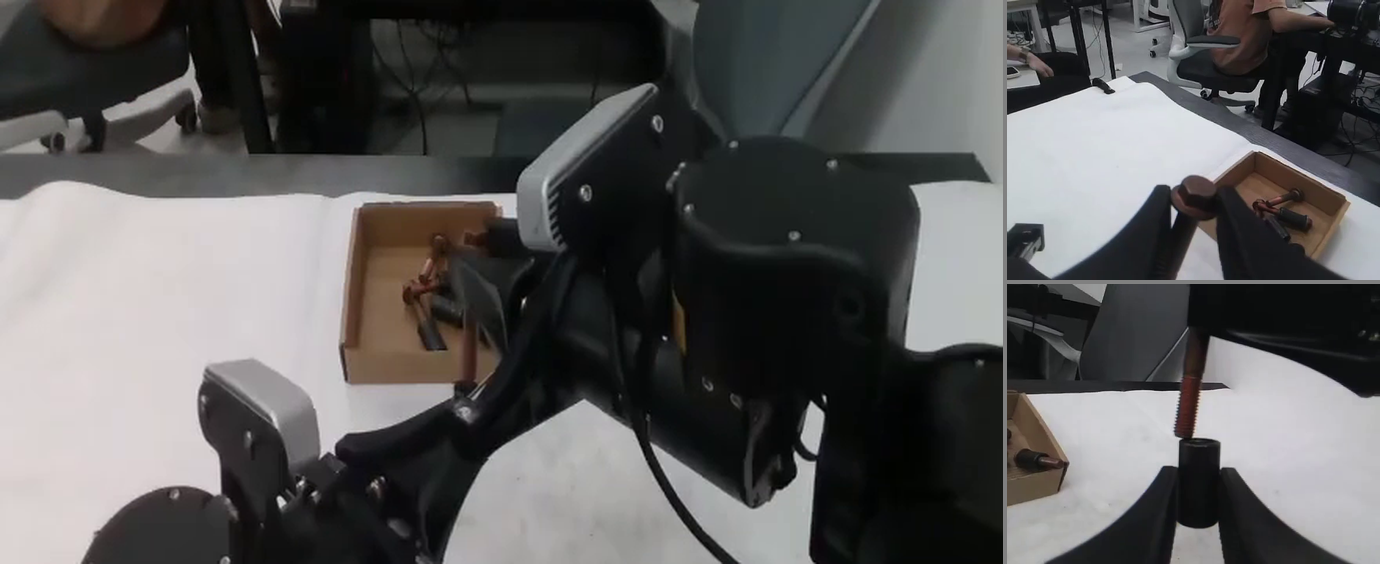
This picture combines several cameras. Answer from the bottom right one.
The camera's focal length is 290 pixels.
Input: Give me the longest visible dimension of the bolt @ 1189,400. Answer in inches.
Output: 1.7 inches
Input: what is distance of the bolt @ 1189,400 to the camera
Answer in inches.
Output: 4.6 inches
Input: What depth does the camera see the black sleeve @ 1199,460 at? Answer in inches.
Output: 4.2 inches
